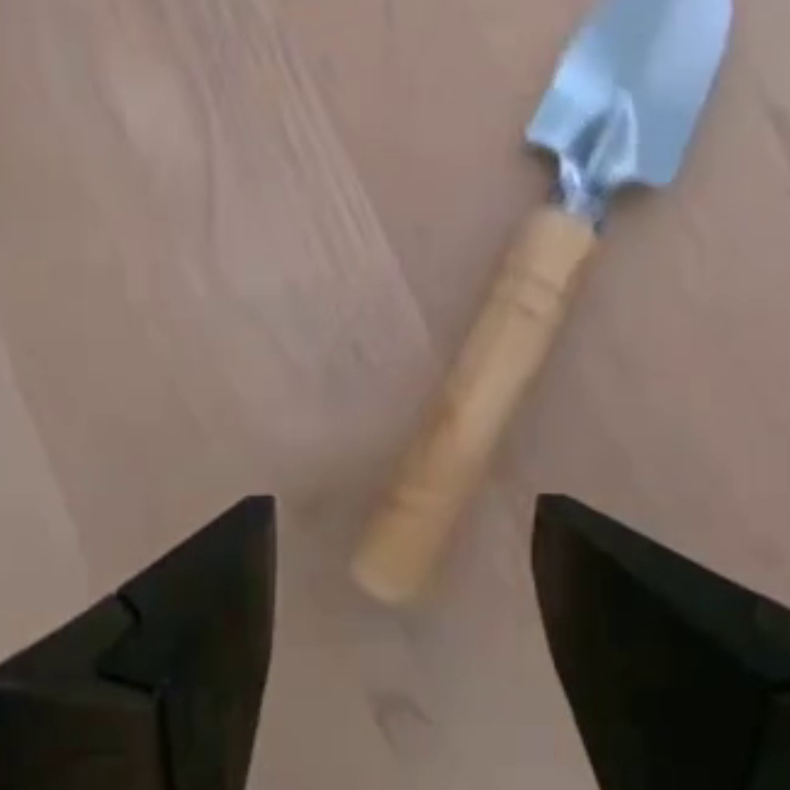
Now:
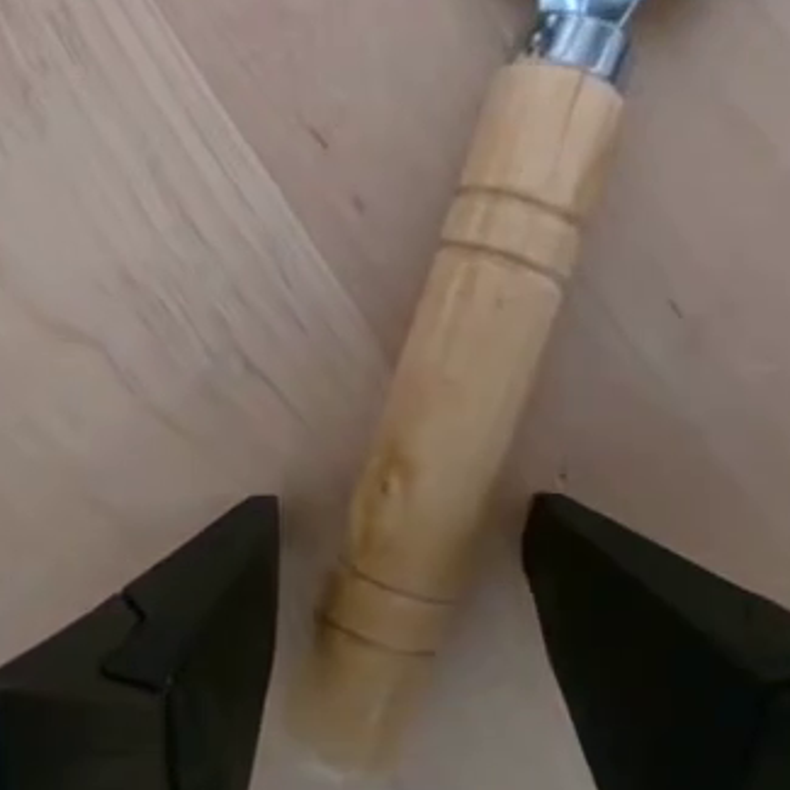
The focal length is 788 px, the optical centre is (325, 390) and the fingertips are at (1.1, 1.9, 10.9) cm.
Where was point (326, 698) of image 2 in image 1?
[388, 540]
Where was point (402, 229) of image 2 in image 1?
[461, 286]
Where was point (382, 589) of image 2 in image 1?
[427, 485]
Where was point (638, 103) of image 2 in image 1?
[608, 246]
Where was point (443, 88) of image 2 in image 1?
[495, 214]
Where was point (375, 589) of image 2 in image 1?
[420, 489]
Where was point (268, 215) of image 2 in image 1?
[384, 265]
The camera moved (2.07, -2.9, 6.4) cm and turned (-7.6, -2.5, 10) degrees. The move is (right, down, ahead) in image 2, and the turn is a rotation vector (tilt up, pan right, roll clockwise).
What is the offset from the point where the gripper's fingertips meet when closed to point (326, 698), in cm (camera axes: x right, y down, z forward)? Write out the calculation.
Same point in image 1: (388, 540)
Lens distortion: small
With the camera's turn undone = (388, 540) rotated by (7.6, 2.5, -10) degrees = (437, 419)
Disparity in y = 419 - 698 = -279 px
Pixels from centre = 419 - 390 = 29 px
Depth = (focal length * move down - pixels from centre * move ahead) / disparity = (788 * (-2.9) - 29 * 6.4) / (-279) = (-2285.2 - 185.6) / (-279) = -2470.8 / (-279) = 8.9 cm
Right of the camera = (x - centre x) * depth / focal length = (326 - 325) * 8.9 / 788 = 0.0 cm
Down from the camera = (y - centre y) * depth / focal length = (698 - 390) * 8.9 / 788 = 3.5 cm
Offset = (right, down, depth) - fingertips = (0.0, 3.5, 8.9) - (1.1, 1.9, 10.9) = (-1.1, 1.6, -2.0) cm
Between the fingers? yes
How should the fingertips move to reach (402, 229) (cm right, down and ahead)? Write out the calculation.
Same point in image 1: (461, 286)
Lens distortion: small
With the camera's turn undone = (461, 286) rotated by (7.6, 2.5, -10) degrees = (471, 150)
Disparity in y = 150 - 229 = -79 px
Pixels from centre = 150 - 390 = -240 px
Depth = (focal length * move down - pixels from centre * move ahead) / disparity = (788 * (-2.9) - (-240) * 6.4) / (-79) = (-2285.2 - (-1536)) / (-79) = -749.2 / (-79) = 9.5 cm
Right of the camera = (x - centre x) * depth / focal length = (402 - 325) * 9.5 / 788 = 0.9 cm
Down from the camera = (y - centre y) * depth / focal length = (229 - 390) * 9.5 / 788 = -1.9 cm
Offset = (right, down, depth) - fingertips = (0.9, -1.9, 9.5) - (1.1, 1.9, 10.9) = (-0.2, -3.8, -1.4) cm
Between the fingers? no
